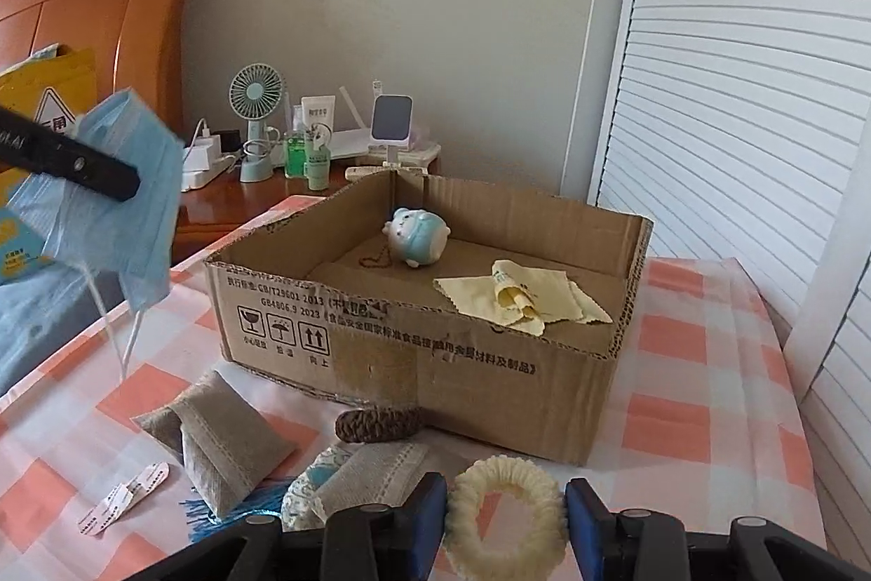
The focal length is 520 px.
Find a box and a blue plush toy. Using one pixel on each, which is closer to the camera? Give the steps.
Box: pixel (315, 311), depth ≈ 27.2 cm
Blue plush toy: pixel (417, 232), depth ≈ 40.6 cm
Compare the depths: 27.2 < 40.6
Closer: box
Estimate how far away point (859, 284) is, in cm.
33.9
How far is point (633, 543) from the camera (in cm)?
9.6
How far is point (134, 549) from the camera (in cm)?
20.1
